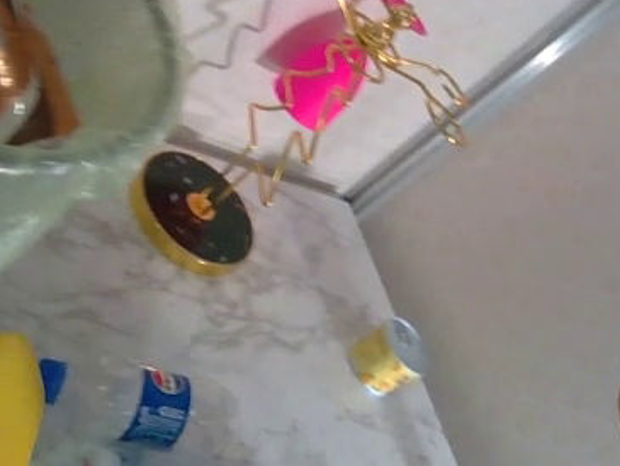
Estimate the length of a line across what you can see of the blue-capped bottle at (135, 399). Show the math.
True size ≈ 5.4 cm
Endpoints: (134, 443), (137, 367)
Apparent size = √((137 - 134)² + (443 - 367)²) = 76 px
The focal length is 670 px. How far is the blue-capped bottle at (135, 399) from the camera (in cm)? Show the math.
Distance = focal length × true size / apparent size = 670 × 5.4 / 76 = 47.6 cm
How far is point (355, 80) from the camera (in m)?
0.751
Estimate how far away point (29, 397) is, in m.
0.094
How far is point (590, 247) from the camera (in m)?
0.845
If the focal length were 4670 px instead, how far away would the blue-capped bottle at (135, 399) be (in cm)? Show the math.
Distance = focal length × true size / apparent size = 4670 × 5.4 / 76 = 331.8 cm
